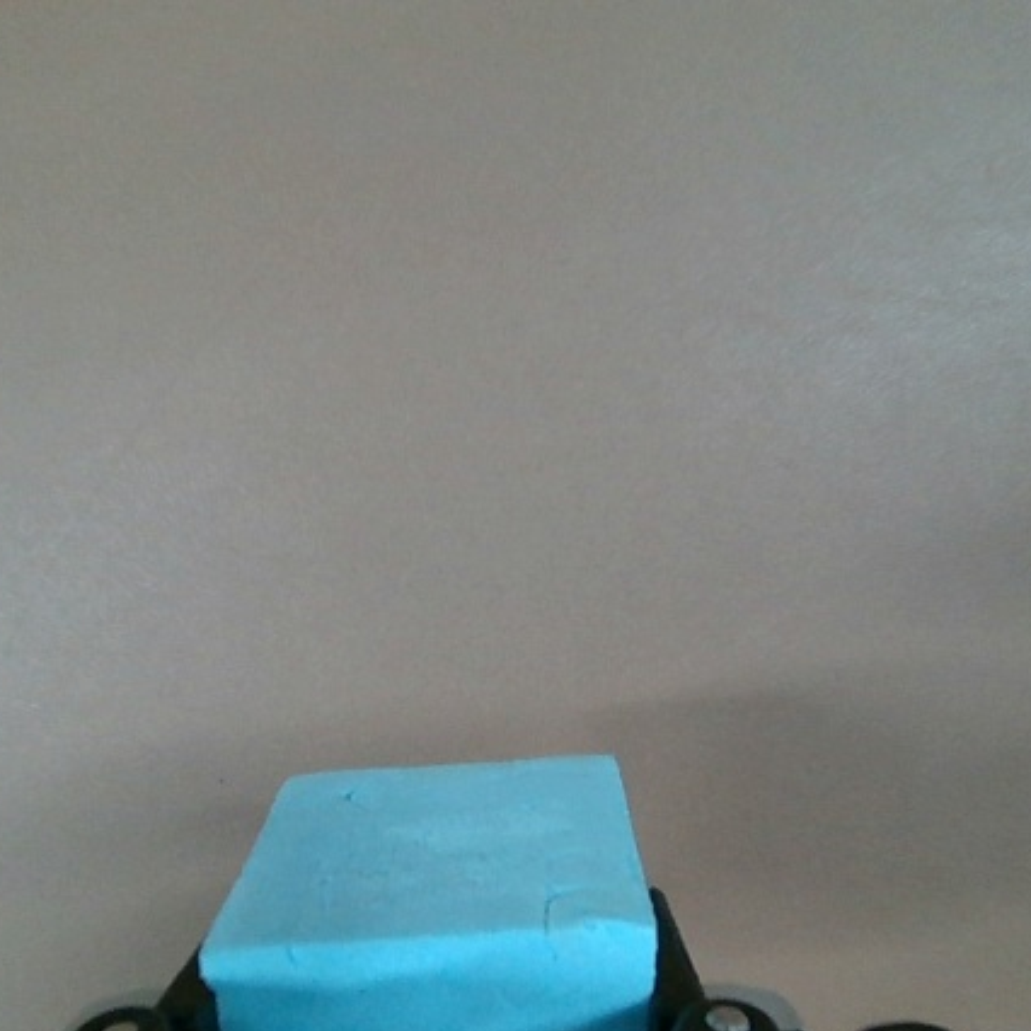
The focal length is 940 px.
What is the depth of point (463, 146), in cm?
27.1
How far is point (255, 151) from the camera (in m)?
0.277
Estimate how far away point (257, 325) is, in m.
0.278
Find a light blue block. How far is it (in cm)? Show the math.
Pixel: (427, 957)
Endpoints: (202, 959), (654, 959)
Size in the image = 654 - 202 = 452 px
True size ~ 5.7 cm
Distance = focal length * true size / size in the image = 940 * 5.7 / 452 = 11.9 cm
